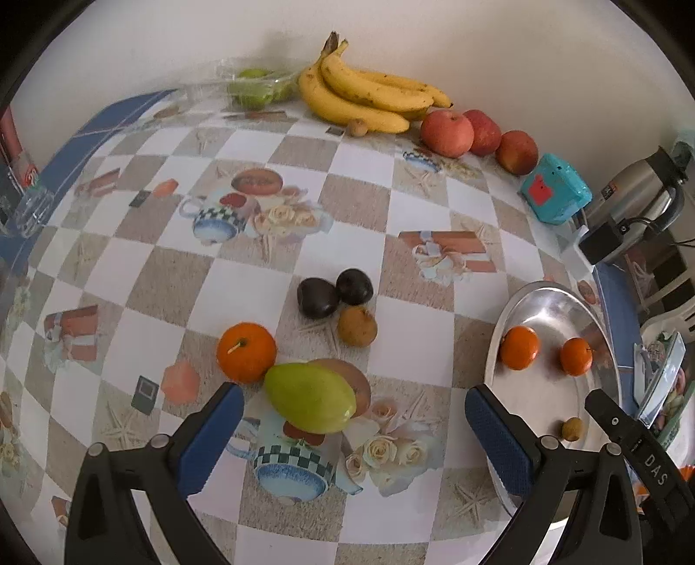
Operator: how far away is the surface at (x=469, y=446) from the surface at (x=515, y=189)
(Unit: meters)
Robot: ~0.359 meters.
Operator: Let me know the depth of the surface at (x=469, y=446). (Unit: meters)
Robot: ~0.167 meters.
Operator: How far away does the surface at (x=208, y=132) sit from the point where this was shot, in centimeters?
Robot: ~24.8 centimeters.
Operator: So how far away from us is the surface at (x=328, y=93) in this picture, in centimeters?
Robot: ~26.8 centimeters.
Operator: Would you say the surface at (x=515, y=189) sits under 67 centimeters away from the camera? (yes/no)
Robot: Yes.
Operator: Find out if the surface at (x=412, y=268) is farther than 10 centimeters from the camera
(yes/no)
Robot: Yes.
